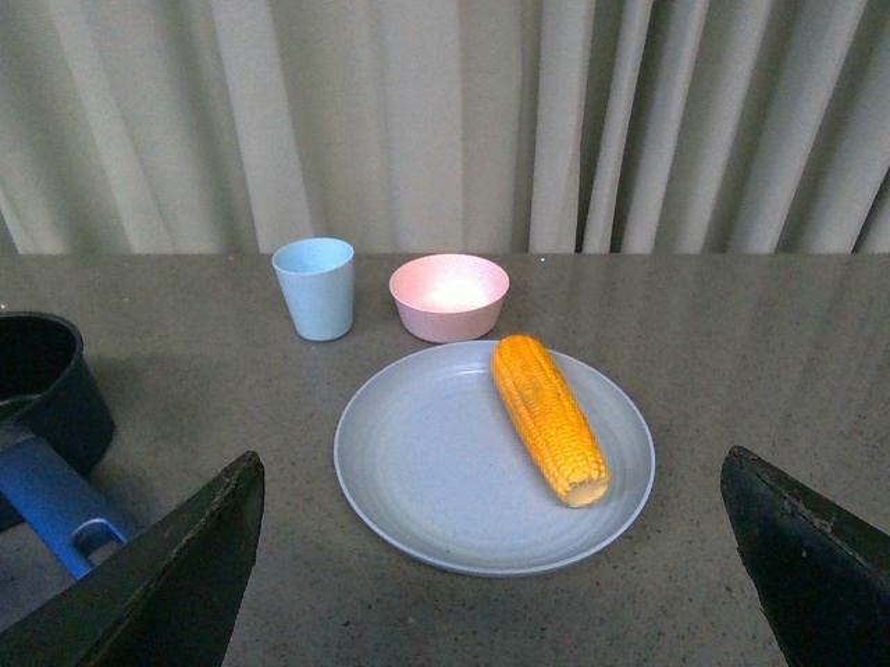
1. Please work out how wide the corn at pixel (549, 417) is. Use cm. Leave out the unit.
4.8
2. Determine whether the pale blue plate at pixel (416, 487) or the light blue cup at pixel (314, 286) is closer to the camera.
pale blue plate
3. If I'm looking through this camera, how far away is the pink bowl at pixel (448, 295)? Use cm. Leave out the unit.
60.7
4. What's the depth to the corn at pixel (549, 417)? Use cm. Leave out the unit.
38.4
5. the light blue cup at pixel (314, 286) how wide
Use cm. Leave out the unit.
6.7
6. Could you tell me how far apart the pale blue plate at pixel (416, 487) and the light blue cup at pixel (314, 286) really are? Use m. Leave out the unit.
0.215
